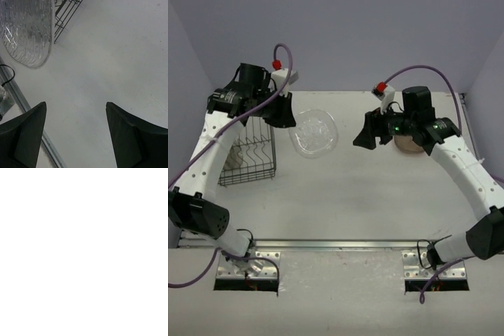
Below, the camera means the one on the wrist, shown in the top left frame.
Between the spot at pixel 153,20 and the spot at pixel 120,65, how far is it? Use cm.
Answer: 16.1 cm
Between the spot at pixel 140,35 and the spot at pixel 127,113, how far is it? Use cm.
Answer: 37.1 cm
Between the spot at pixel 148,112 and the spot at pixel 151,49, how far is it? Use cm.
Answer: 17.6 cm
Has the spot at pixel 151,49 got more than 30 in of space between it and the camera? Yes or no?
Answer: no
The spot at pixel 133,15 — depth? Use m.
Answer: 0.432 m
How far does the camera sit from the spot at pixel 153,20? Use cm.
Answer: 40.8 cm
